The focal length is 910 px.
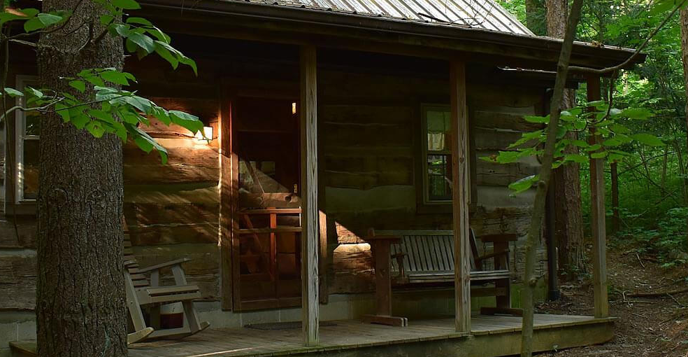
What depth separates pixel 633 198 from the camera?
1730 centimetres

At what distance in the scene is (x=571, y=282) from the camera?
13178 mm

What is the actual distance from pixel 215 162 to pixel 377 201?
199cm

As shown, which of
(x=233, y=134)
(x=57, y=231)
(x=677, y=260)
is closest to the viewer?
(x=57, y=231)

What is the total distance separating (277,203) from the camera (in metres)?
9.47

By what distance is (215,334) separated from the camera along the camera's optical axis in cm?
833

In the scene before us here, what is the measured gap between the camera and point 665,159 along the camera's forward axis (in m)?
17.1

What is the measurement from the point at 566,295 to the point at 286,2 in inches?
240

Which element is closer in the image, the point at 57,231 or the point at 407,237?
the point at 57,231

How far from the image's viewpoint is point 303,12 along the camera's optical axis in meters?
7.49

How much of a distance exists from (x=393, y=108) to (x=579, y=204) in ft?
16.6

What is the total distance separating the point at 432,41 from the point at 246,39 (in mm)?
1805

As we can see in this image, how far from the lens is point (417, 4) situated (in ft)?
32.4

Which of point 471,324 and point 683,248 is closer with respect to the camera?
point 471,324

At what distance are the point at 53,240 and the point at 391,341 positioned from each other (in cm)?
353

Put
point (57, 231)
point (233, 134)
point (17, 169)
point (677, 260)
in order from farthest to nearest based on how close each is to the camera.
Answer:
point (677, 260)
point (233, 134)
point (17, 169)
point (57, 231)

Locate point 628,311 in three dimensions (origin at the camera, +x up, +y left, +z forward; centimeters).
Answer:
(-157, -340, 1098)

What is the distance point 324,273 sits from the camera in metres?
9.51

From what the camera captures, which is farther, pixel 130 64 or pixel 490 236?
pixel 490 236

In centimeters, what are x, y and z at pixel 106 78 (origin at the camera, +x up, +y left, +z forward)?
(43, 102, 389)

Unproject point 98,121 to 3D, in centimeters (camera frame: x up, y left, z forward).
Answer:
(30, 131, 481)

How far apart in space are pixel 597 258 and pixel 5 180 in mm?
5796

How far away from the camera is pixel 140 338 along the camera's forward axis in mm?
7106
